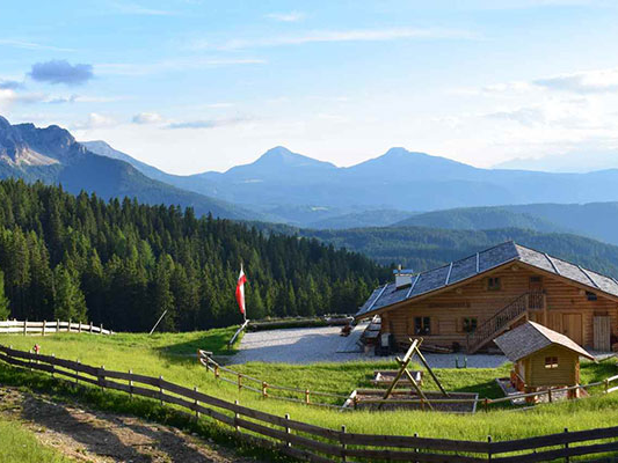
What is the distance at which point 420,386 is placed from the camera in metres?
31.7

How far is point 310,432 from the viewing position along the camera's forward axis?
17734 millimetres

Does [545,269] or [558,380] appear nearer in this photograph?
[558,380]

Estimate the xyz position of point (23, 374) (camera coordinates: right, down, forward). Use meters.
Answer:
(-11.79, 5.92, 27.36)

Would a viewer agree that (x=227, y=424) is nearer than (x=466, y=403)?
Yes

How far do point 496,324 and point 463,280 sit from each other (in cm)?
363

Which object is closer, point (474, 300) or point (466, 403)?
point (466, 403)

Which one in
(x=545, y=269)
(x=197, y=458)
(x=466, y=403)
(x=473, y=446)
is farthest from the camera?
(x=545, y=269)

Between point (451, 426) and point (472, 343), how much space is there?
922 inches

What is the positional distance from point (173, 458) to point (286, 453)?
3.19 m

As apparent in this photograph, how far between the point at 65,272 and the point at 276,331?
117 feet

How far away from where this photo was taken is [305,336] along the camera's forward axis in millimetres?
50097

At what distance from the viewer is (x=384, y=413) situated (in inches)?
960

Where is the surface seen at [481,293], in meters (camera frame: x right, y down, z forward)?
(11.31, 4.07, 43.10)

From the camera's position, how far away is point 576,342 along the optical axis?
42020mm

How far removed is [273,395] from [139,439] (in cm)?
1035

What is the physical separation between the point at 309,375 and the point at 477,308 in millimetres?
14040

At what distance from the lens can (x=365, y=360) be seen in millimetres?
40160

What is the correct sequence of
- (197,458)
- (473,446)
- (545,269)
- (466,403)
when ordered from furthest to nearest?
(545,269) → (466,403) → (197,458) → (473,446)

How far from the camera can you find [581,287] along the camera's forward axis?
4152 cm

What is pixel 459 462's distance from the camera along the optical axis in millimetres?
16376

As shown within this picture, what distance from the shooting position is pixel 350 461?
1754 centimetres

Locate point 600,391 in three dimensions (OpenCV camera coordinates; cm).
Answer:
(1255, 693, 2835)
